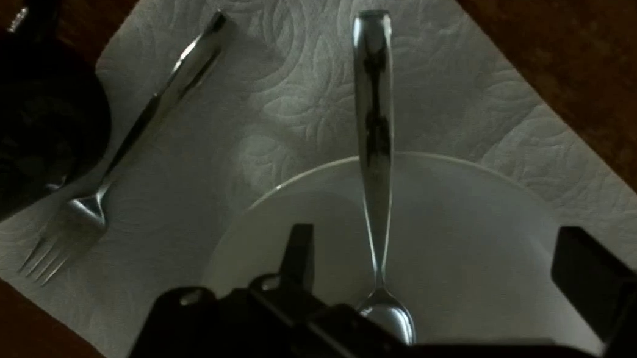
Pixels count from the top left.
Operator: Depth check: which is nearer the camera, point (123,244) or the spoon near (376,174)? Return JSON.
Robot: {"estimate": "spoon near (376,174)"}
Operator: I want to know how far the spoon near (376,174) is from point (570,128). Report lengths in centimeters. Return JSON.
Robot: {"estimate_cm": 10.4}
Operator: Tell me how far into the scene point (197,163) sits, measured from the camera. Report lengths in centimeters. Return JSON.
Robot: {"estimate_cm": 24.2}
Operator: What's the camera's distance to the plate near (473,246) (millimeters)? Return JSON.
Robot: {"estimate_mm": 224}
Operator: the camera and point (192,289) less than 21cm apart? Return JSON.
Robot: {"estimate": true}
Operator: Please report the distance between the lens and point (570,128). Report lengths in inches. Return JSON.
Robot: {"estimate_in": 8.6}
